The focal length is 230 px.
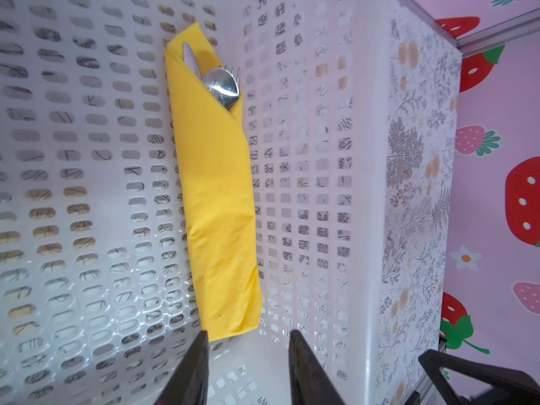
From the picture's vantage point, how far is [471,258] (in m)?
0.626

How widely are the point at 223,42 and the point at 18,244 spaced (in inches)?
7.21

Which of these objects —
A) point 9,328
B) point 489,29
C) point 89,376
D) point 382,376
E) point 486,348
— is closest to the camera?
point 9,328

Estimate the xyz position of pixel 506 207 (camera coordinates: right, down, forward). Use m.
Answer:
(0.541, 0.011, 0.571)

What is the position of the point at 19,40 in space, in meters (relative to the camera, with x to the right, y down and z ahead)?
(-0.126, -0.077, 0.107)

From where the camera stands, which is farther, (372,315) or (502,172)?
(502,172)

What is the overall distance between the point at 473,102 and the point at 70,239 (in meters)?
0.807

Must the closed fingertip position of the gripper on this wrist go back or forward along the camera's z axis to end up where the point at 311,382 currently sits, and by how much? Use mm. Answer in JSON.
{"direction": "back", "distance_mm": 26}

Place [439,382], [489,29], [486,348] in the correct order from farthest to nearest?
[486,348], [489,29], [439,382]

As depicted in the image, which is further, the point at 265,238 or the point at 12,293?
the point at 265,238

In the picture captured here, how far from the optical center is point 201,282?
0.512 feet

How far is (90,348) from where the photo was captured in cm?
13.2

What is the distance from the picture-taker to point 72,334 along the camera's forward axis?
125 mm

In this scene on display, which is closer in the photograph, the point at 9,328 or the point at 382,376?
the point at 9,328

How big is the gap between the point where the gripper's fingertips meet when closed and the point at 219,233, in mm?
82

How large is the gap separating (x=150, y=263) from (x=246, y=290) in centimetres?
7.4

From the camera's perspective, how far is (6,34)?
0.340 ft

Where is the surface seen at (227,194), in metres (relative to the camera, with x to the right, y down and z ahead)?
(-0.032, -0.005, 0.162)

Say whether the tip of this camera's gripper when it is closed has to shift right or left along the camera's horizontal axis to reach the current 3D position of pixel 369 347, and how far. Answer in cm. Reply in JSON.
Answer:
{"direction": "right", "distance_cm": 7.1}

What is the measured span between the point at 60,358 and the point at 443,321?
877mm

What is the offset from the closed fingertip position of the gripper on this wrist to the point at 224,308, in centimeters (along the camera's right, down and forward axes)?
(-2.5, 1.9, 7.1)

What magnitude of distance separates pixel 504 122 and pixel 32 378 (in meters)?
0.841

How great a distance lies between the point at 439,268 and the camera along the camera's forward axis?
59.3 cm

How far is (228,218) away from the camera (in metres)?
0.163

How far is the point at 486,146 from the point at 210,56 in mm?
698

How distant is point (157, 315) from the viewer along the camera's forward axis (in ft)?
0.519

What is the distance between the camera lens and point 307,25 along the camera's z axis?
140mm
